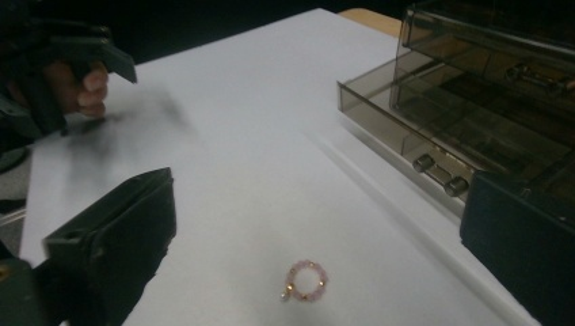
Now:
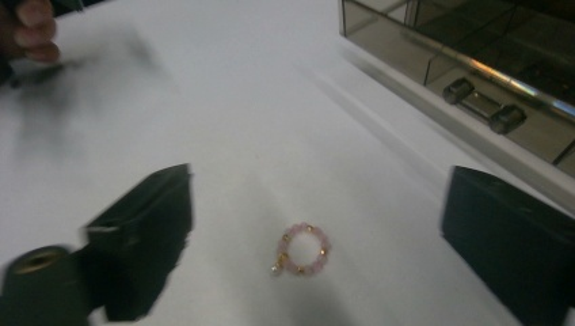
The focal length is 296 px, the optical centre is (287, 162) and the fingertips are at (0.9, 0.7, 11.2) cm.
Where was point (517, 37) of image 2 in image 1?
[471, 121]
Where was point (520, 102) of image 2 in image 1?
[465, 175]
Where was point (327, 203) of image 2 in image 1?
[326, 244]
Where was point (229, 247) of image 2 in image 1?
[247, 278]
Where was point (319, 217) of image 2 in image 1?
[319, 256]
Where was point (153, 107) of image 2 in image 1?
[182, 158]
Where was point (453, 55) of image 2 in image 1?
[419, 136]
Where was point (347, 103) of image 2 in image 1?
[343, 164]
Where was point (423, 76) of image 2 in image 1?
[400, 148]
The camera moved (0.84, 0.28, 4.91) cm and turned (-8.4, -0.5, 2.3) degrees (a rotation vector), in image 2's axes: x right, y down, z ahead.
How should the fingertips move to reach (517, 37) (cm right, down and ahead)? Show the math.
Same point in image 1: (471, 121)
Lens distortion: small
Corrected for the turn = (471, 121) rotated by (8.4, 0.5, -2.3) degrees = (478, 67)
Shift in x = 478 - 517 = -39 px
Pixels from centre = 478 - 287 = 191 px
Depth = (focal length * move right - pixels from centre * move ahead) / shift = (296 * 0.84 - 191 * 4.91) / (-39) = (248.64 - 937.81) / (-39) = -689.17 / (-39) = 17.7 cm
Right of the camera ~ 13.9 cm
Down from the camera ~ -7.6 cm
From the fingertips = (right, down, depth) - fingertips = (13.9, -7.6, 17.7) - (0.9, 0.7, 11.2) = (13.0, -8.3, 6.5) cm
Between the fingers? no
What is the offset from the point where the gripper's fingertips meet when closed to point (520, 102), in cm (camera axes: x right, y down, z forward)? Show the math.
Same point in image 1: (465, 175)
Lens distortion: small
Corrected for the turn = (465, 175) rotated by (8.4, 0.5, -2.3) degrees = (469, 124)
Shift in x = 469 - 520 = -51 px
Pixels from centre = 469 - 287 = 182 px
Depth = (focal length * move right - pixels from centre * move ahead) / shift = (296 * 0.84 - 182 * 4.91) / (-51) = (248.64 - 893.62) / (-51) = -644.98 / (-51) = 12.6 cm
Right of the camera = (x - centre x) * depth / focal length = (520 - 287) * 12.6 / 296 = 9.9 cm
Down from the camera = (y - centre y) * depth / focal length = (102 - 162) * 12.6 / 296 = -2.6 cm
From the fingertips = (right, down, depth) - fingertips = (9.9, -2.6, 12.6) - (0.9, 0.7, 11.2) = (9.0, -3.3, 1.4) cm
Between the fingers? no
